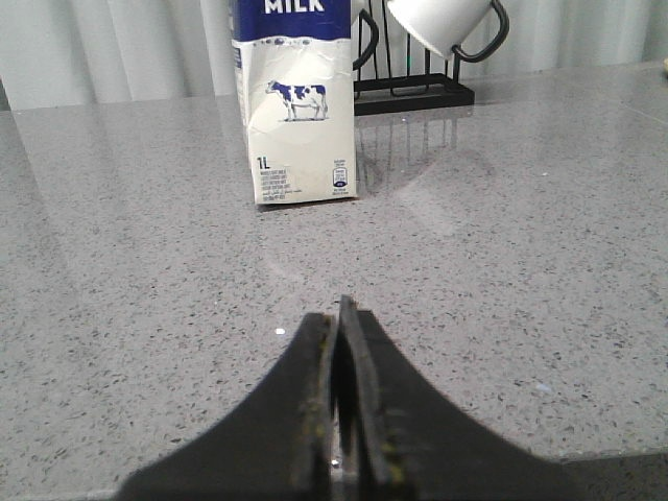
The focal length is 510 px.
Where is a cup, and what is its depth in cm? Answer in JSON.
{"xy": [439, 23], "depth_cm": 52.6}
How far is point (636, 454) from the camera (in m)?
0.17
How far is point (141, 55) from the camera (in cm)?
71.2
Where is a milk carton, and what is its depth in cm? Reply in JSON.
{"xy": [293, 57], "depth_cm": 32.0}
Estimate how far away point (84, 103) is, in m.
0.74
